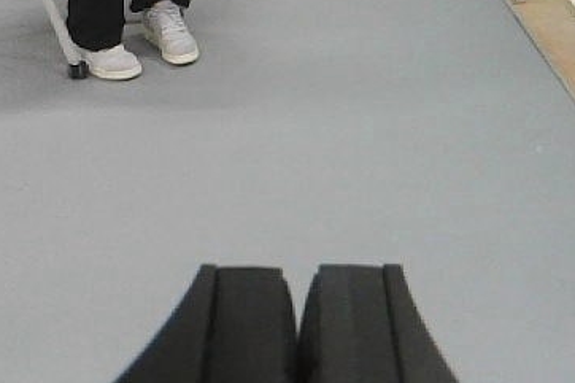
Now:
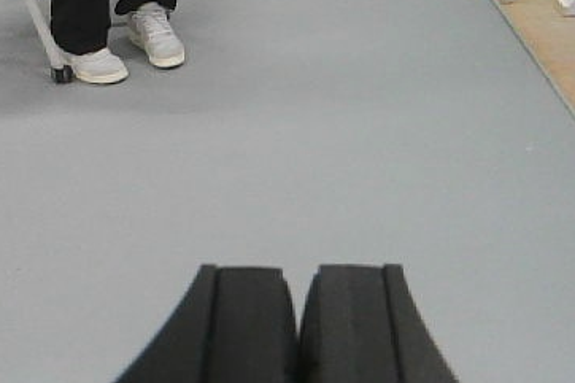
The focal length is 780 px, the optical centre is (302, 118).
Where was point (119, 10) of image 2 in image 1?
[134, 7]
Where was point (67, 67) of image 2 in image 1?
[82, 63]
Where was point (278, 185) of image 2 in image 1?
[290, 180]
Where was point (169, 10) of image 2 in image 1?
[183, 7]
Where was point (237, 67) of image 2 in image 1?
[250, 64]
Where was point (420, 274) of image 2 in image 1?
[426, 270]
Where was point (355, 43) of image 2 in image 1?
[366, 42]
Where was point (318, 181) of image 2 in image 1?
[329, 177]
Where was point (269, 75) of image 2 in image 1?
[281, 72]
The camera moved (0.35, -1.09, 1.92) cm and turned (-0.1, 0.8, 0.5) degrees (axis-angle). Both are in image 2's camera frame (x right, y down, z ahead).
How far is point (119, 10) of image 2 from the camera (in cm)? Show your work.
Same point in image 1: (134, 7)
Lens distortion: small
Without the rotation = (134, 7) rotated by (0.1, -0.8, -0.5) degrees = (122, 7)
Disparity in x = 122 - 119 = 3 px, too small to triangulate
Depth: about 221.5 cm
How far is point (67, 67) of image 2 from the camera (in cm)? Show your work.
Same point in image 1: (82, 63)
Lens distortion: small
Without the rotation = (82, 63) rotated by (0.1, -0.8, -0.5) degrees = (70, 63)
Disparity in y = 63 - 67 = -4 px, too small to triangulate
Depth: about 209.4 cm
